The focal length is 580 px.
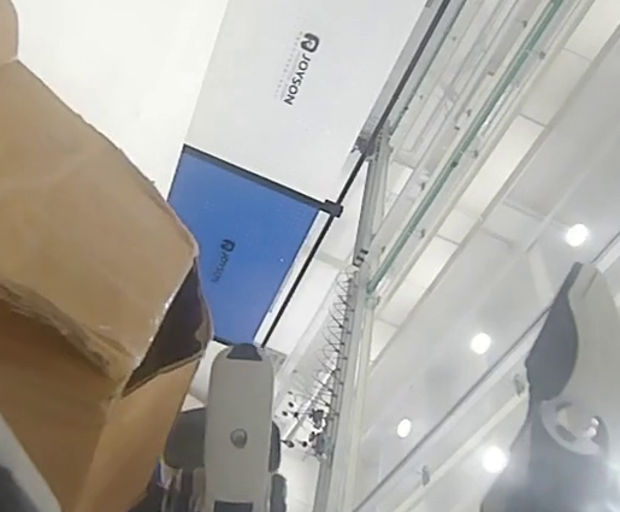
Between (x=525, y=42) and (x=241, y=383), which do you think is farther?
(x=525, y=42)

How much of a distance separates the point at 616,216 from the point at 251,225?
9.762 feet

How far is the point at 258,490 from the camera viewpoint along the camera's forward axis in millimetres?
177

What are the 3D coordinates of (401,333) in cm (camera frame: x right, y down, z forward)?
(105.1, 88.5, 677.8)

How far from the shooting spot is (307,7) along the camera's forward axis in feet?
9.318

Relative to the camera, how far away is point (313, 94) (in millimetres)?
3089

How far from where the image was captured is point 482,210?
6.182 metres

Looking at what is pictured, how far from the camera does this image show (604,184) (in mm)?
4813

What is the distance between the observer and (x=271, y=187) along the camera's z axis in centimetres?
345.4

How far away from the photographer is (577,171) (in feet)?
16.881

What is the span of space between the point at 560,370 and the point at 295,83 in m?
3.115

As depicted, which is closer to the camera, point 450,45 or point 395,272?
point 450,45

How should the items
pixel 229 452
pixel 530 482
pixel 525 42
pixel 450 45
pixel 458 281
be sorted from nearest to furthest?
pixel 530 482 → pixel 229 452 → pixel 525 42 → pixel 450 45 → pixel 458 281

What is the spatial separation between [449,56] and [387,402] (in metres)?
3.857

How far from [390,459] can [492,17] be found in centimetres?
462.3

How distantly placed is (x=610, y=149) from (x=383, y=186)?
228.3 centimetres

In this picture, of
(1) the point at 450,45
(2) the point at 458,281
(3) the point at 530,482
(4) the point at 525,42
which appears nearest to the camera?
(3) the point at 530,482

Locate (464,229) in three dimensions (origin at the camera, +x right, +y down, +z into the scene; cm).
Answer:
(164.7, -28.6, 630.9)

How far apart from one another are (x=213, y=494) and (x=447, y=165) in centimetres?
589.3

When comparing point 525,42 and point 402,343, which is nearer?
point 525,42

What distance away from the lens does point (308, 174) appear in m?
3.368

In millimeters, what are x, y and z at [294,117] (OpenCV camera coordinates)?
(-86, -765, 3182)

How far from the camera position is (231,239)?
12.103 feet
